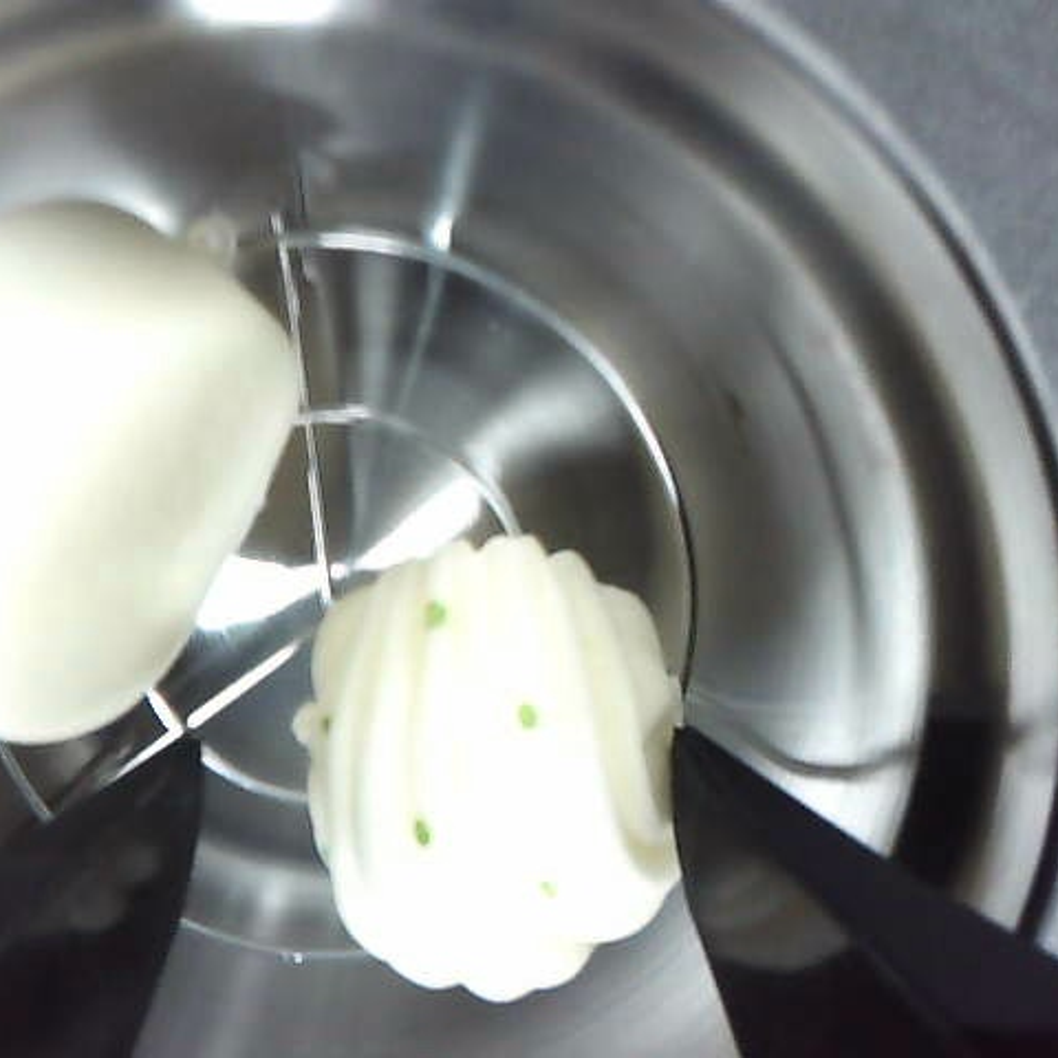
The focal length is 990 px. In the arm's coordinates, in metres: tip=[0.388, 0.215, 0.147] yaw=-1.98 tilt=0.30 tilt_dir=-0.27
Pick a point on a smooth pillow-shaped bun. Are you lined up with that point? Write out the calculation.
Smooth pillow-shaped bun: at (42, 463)
Going straight down, the gripper lands at: (442, 764)
Gap right in the image: about -0.043 m
Gap up in the image: about 0.036 m
Image right, in the arm's axes = (cos(yaw), sin(yaw)) = (cos(-1.98), sin(-1.98)) = (-0.398, -0.917)
Image up, in the arm's axes = (-sin(yaw), cos(yaw)) = (0.917, -0.398)
Move = gap right * image right + gap up * image up = -0.043 * (-0.398, -0.917) + 0.036 * (0.917, -0.398) = (0.050, 0.025) m
Target = tip + move = (0.388, 0.215) + (0.050, 0.025) = (0.438, 0.240) m
Distance to move = sqrt(0.050^2 + 0.025^2) = 0.056 m
Lined up (within 0.02 m)? 0.056 >= 0.02, so no
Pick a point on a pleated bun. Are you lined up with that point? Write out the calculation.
Pleated bun: at (497, 772)
Going straight down, the gripper lands at: (442, 764)
Gap right in the image: about 0.006 m
Gap up in the image: about 0.001 m
Image right, in the arm's axes = (cos(yaw), sin(yaw)) = (cos(-1.98), sin(-1.98)) = (-0.398, -0.917)
Image up, in the arm's axes = (-sin(yaw), cos(yaw)) = (0.917, -0.398)
Move = gap right * image right + gap up * image up = 0.006 * (-0.398, -0.917) + 0.001 * (0.917, -0.398) = (-0.001, -0.006) m
Target = tip + move = (0.388, 0.215) + (-0.001, -0.006) = (0.387, 0.209) m
Distance to move = sqrt((-0.001)^2 + (-0.006)^2) = 0.006 m
Lined up (within 0.02 m)? 0.006 < 0.02, so yes
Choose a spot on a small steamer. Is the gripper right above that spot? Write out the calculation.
Small steamer: at (858, 441)
Going straight down, the gripper lands at: (442, 764)
Gap right in the image: about 0.067 m
Gap up in the image: about 0.041 m
Image right, in the arm's axes = (cos(yaw), sin(yaw)) = (cos(-1.98), sin(-1.98)) = (-0.398, -0.917)
Image up, in the arm's axes = (-sin(yaw), cos(yaw)) = (0.917, -0.398)
Move = gap right * image right + gap up * image up = 0.067 * (-0.398, -0.917) + 0.041 * (0.917, -0.398) = (0.011, -0.078) m
Target = tip + move = (0.388, 0.215) + (0.011, -0.078) = (0.399, 0.137) m
Distance to move = sqrt(0.011^2 + (-0.078)^2) = 0.079 m
Lined up (within 0.02 m)? 0.079 >= 0.02, so no
